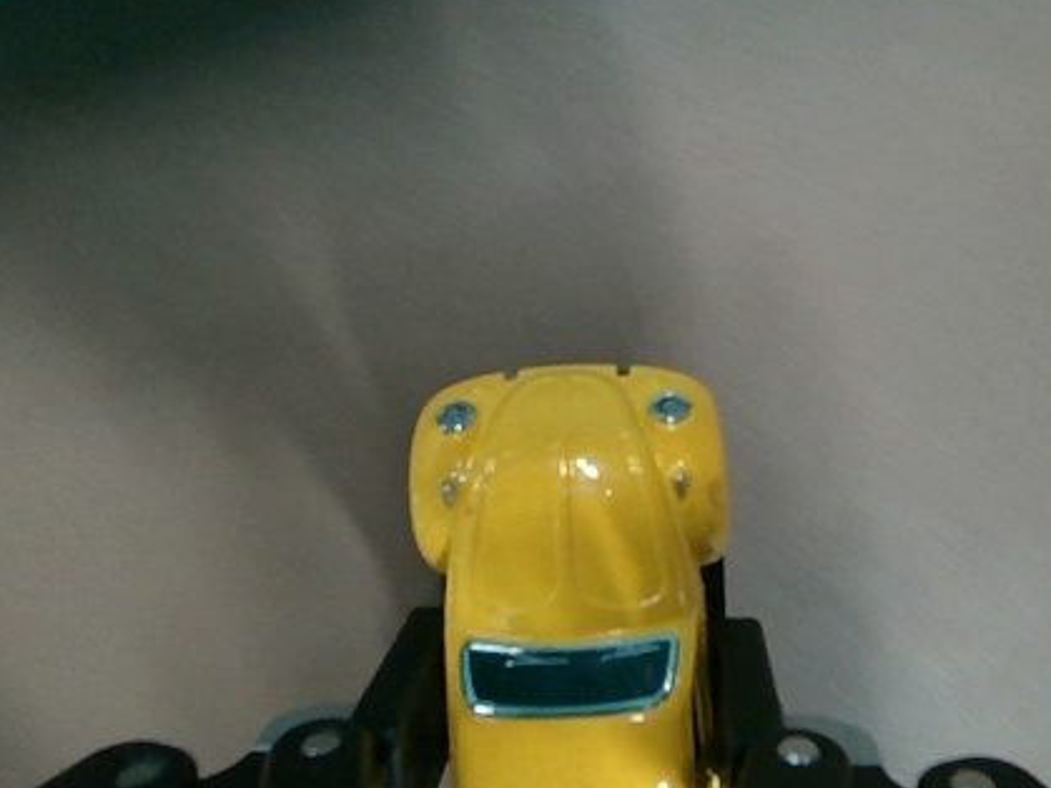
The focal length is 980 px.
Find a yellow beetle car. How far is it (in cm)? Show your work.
Location: (568, 488)
Edges: (445, 647), (703, 647)
Size in pixels = 703 - 445 = 258 px
True size ≈ 3.5 cm
Distance from the camera = focal length × true size / size in pixels = 980 × 3.5 / 258 = 13.3 cm
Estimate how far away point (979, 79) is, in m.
0.173
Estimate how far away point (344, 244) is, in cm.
17.2
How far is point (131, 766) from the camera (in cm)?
10.9
